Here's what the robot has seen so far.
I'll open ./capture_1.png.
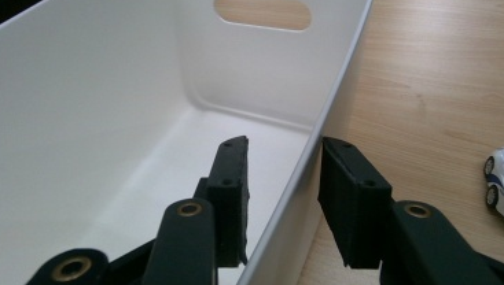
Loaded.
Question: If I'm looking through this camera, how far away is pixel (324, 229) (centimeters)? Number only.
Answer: 21.9

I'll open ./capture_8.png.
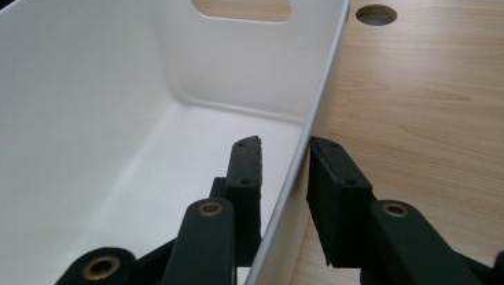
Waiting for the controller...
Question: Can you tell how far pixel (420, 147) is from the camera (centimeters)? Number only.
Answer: 25.0

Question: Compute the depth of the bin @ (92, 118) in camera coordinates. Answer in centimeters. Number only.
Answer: 23.1

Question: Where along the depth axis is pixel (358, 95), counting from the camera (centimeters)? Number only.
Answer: 29.6

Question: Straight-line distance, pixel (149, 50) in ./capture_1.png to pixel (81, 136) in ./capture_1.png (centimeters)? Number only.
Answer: 9.1

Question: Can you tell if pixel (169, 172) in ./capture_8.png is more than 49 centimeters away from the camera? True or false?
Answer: False.

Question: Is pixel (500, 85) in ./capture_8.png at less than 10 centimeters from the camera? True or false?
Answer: False.

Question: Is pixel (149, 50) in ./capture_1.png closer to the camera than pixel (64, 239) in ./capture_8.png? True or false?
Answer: False.

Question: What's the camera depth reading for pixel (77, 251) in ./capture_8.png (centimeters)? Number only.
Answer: 21.9

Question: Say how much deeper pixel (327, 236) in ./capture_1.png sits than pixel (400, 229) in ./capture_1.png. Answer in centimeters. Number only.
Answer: 14.9

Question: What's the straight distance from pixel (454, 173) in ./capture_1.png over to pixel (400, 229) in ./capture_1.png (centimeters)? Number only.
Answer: 21.1

